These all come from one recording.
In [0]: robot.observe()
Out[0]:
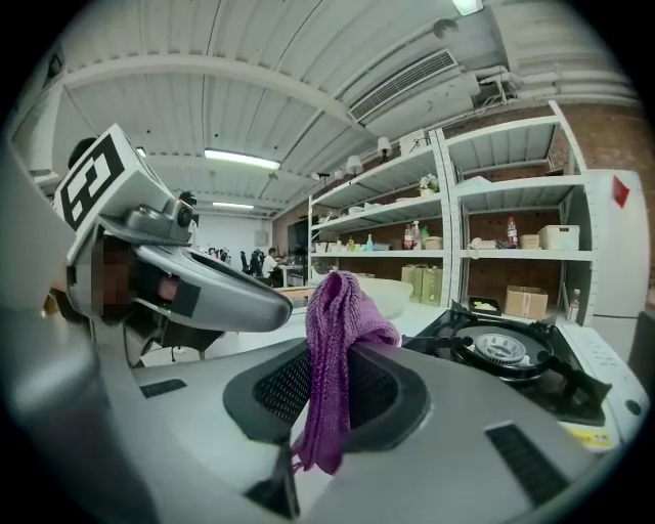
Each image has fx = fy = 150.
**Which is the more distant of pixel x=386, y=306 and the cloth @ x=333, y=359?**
Pixel x=386, y=306.

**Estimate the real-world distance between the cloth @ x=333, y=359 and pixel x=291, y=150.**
About 322.8 cm.

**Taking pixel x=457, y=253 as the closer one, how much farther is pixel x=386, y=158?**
About 54.7 cm.

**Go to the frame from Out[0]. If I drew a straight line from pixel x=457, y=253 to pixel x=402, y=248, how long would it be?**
About 48.3 cm.

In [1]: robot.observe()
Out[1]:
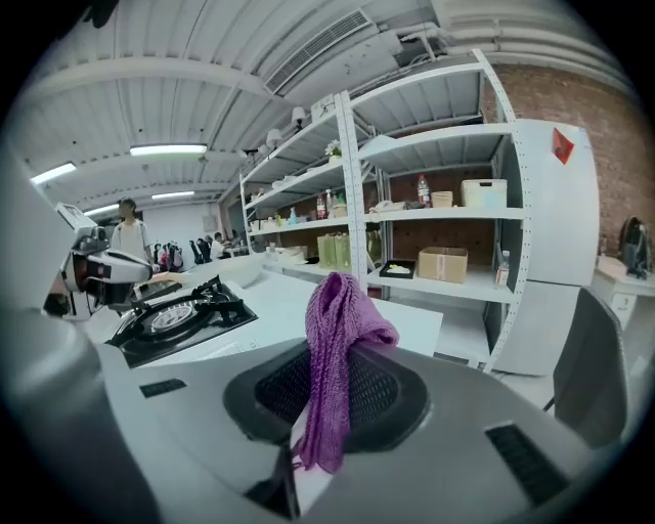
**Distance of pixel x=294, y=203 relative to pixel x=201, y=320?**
About 246.1 cm.

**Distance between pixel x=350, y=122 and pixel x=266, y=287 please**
About 117.6 cm.

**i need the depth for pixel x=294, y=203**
About 236.6 cm.

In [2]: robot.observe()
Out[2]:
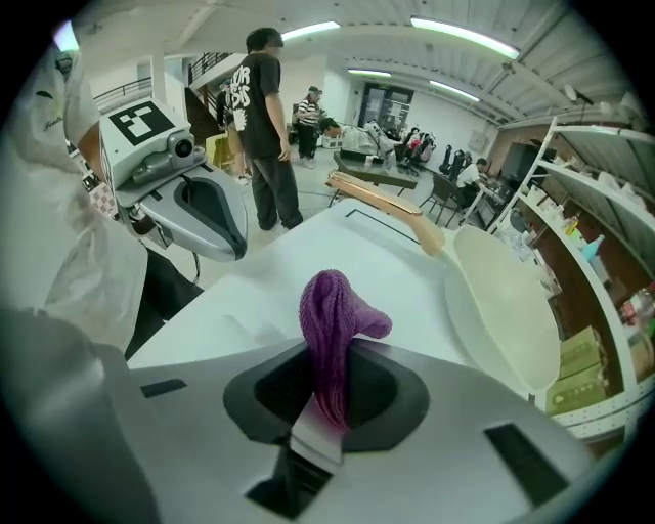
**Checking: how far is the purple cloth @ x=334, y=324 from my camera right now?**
About 8.8 cm.

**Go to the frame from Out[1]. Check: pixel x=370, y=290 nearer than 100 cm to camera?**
No.

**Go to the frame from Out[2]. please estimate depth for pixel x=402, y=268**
About 27.0 cm.

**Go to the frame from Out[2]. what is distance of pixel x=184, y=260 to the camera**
About 112.5 cm.

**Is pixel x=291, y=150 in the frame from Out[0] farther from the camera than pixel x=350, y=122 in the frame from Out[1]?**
Yes.

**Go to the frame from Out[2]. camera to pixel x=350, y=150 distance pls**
About 124.6 cm.

